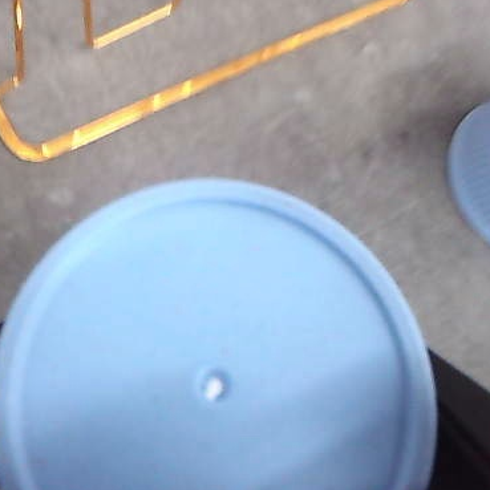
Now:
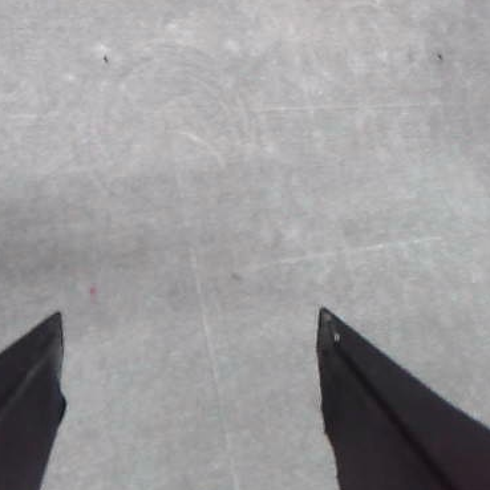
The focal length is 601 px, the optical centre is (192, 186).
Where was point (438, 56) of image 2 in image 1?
[402, 136]
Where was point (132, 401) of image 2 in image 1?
out of view
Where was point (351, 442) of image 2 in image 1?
on the gripper
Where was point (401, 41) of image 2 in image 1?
[351, 141]
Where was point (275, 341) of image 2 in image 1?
out of view
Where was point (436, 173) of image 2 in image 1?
[439, 296]
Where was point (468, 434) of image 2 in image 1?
on the gripper
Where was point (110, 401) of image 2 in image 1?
out of view
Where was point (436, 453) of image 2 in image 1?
on the gripper
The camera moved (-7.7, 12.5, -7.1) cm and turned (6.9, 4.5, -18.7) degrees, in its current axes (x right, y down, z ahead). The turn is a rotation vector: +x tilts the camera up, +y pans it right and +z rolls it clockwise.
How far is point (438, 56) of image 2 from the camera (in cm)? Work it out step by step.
In image 1: (402, 136)
Lens distortion: small
With the camera's turn undone = (402, 136) rotated by (-6.9, -4.5, 18.7) degrees = (345, 269)
Parallax in y = 269 − 56 = 213 px
Pixels from centre = 269 − 186 = 83 px
Depth = (focal length × move down − pixels from centre × move ahead) / parallax = (601 × 12.5 − 83 × (-7.1)) / 213 = (7512.5 − (-589.3)) / 213 = 8101.8 / 213 = 38.0 cm
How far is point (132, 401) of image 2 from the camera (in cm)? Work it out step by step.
In image 1: out of view, so can't triangulate
Estimated depth ≈ 25.4 cm
